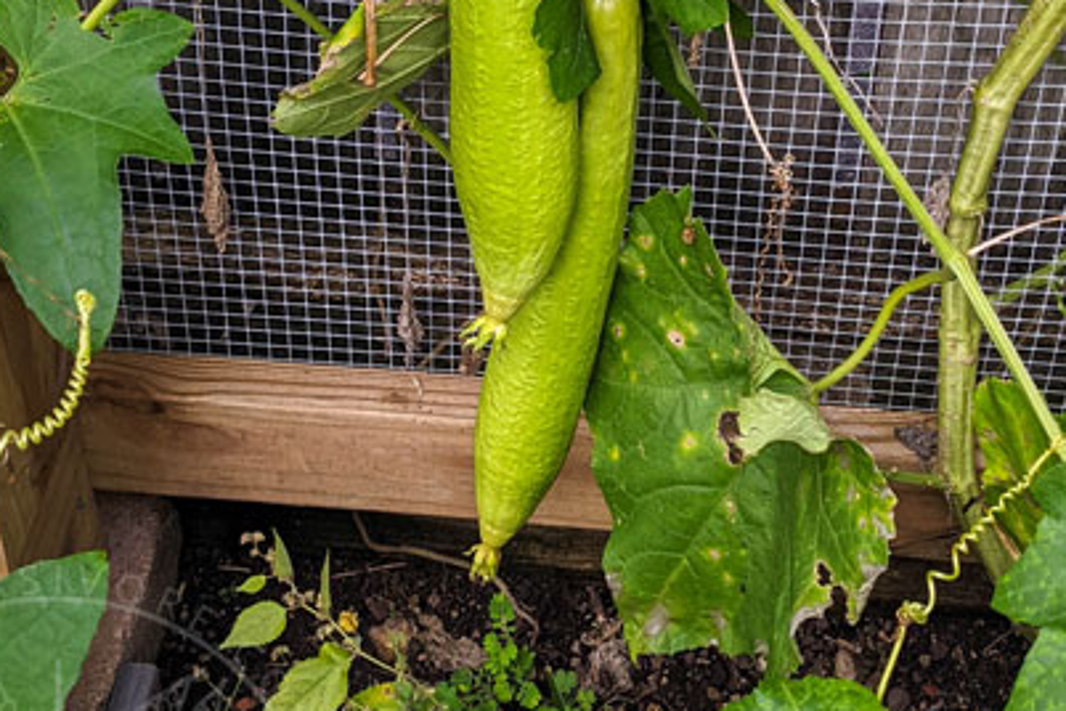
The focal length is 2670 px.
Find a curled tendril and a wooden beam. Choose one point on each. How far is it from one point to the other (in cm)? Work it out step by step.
Curled tendril: pixel (49, 423), depth ≈ 114.8 cm
Wooden beam: pixel (356, 444), depth ≈ 177.9 cm
Difference in the image plane ≈ 14.5 cm
Depth difference = 177.9 − 114.8 = 63.1 cm
Distance = √(difference in the image plane² + depth difference²) = √(14.5² + 63.1²) = 64.7 cm
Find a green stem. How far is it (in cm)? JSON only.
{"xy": [1024, 72], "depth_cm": 142.8}
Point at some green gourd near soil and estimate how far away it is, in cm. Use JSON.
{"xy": [563, 298], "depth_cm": 143.3}
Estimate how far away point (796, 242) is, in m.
1.759
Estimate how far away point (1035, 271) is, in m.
1.739
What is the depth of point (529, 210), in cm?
135.8
